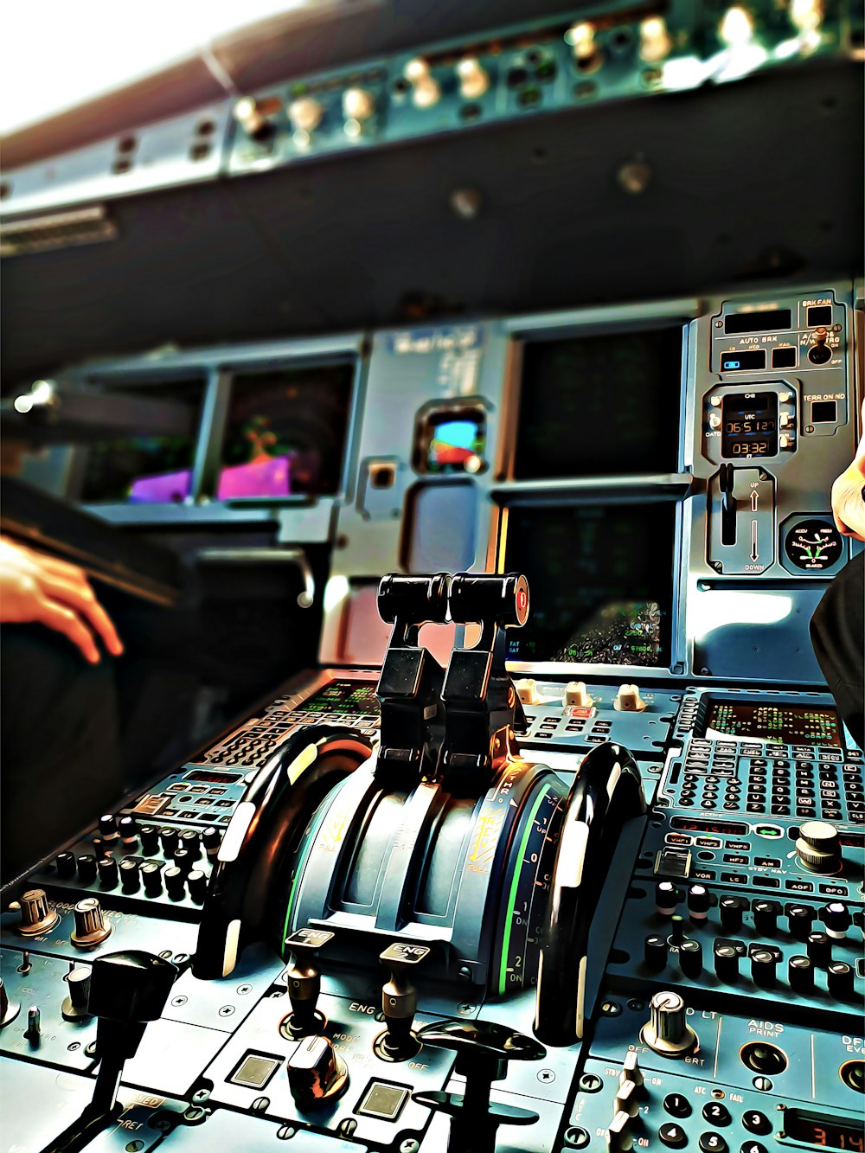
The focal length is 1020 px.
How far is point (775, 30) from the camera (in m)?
1.100
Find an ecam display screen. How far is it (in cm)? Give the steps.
Pixel: (594, 582)
Endpoints: (536, 506), (652, 665)
Span in pixels = √((652 − 536)² + (665 − 506)²) = 197 px
True span ≈ 18.5 cm
Depth = focal length × true span / span in pixels = 1020 × 18.5 / 197 = 95.8 cm
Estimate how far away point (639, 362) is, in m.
1.007
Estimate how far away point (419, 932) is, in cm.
76.9
